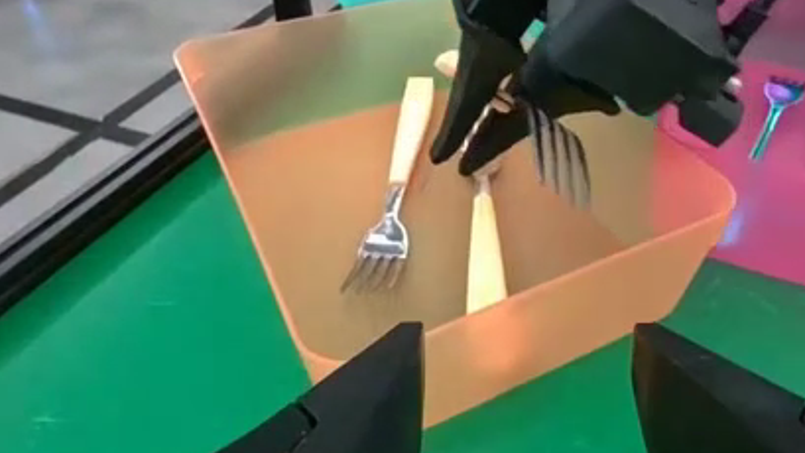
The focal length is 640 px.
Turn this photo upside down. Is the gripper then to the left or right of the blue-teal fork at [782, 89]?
Right
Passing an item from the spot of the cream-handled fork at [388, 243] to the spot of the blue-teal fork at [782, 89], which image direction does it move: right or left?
Right
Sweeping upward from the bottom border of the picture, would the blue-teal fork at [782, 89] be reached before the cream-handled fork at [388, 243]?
No
